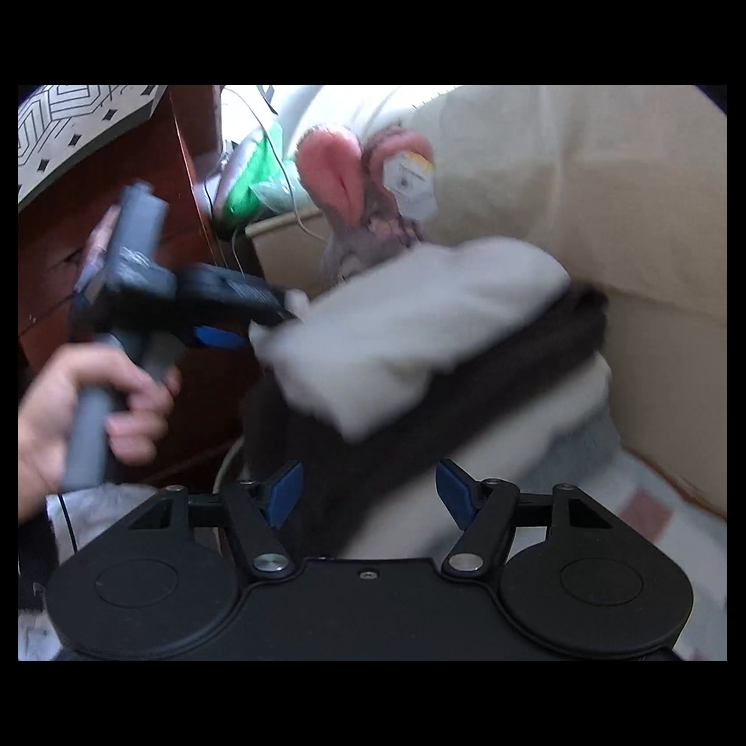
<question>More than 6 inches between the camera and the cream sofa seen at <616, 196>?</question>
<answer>yep</answer>
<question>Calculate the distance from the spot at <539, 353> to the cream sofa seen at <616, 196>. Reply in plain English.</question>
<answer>The real-world distance between the spot at <539, 353> and the cream sofa seen at <616, 196> is approximately 9.5 inches.</answer>
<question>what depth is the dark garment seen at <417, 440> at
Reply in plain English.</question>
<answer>The camera sees the dark garment seen at <417, 440> at a depth of 9.5 inches.</answer>
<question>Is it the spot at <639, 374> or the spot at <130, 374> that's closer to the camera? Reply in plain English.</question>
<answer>In the comparison between the spot at <639, 374> and the spot at <130, 374>, the closer to the camera is the spot at <130, 374>.</answer>
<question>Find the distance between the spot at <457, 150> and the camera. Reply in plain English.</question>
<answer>The depth of the spot at <457, 150> is 17.4 inches.</answer>
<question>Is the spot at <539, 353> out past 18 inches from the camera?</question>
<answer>nope</answer>
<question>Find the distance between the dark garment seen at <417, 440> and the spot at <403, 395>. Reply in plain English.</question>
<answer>Measured point to point, the dark garment seen at <417, 440> and the spot at <403, 395> are 1.4 inches apart.</answer>
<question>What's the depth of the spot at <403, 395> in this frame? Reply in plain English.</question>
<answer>The distance between the camera and the spot at <403, 395> comes out to 9.3 inches.</answer>
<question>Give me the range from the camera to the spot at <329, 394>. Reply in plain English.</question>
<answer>The depth at the spot at <329, 394> is 8.7 inches.</answer>
